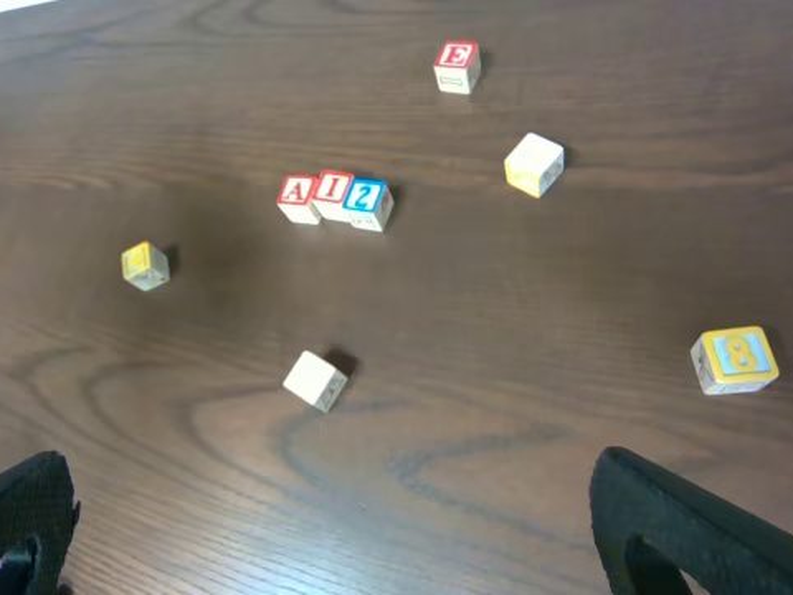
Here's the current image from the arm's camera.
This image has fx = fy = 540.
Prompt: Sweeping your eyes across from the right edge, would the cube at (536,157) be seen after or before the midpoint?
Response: Before.

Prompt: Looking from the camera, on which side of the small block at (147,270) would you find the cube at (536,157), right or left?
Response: Right.

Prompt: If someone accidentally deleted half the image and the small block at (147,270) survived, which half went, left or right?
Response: Right.

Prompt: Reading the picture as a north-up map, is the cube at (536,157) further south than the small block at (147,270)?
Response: No.

